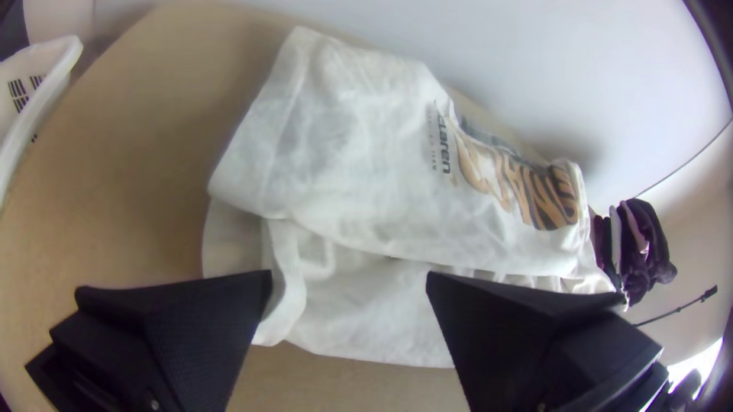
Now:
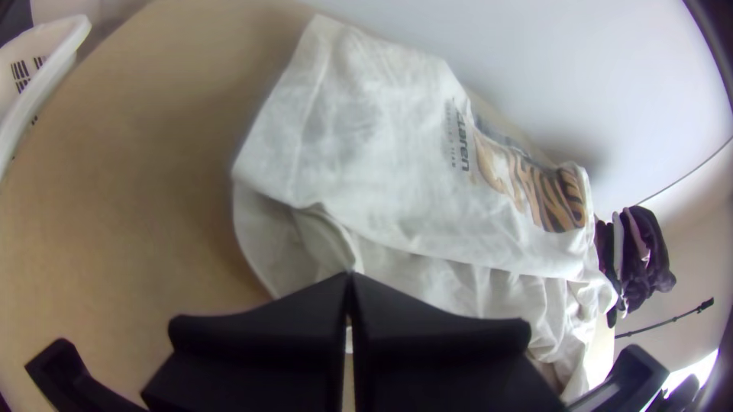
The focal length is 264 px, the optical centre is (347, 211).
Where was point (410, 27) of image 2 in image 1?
[393, 33]
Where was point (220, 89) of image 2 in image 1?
[202, 107]
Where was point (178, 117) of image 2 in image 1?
[163, 135]
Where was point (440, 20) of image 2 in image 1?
[423, 24]
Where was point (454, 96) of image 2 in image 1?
[435, 99]
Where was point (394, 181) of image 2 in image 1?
[368, 187]
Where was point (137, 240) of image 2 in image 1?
[128, 251]
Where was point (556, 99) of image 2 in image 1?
[545, 96]
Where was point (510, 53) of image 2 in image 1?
[496, 52]
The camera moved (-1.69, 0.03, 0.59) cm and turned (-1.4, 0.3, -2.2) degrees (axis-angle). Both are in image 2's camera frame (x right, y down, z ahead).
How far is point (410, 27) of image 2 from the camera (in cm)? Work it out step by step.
In image 1: (393, 33)
Lens distortion: too large to triangulate
Estimated depth: about 35.7 cm
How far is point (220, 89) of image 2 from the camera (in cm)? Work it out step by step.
In image 1: (202, 107)
Lens distortion: too large to triangulate
Estimated depth: about 16.2 cm
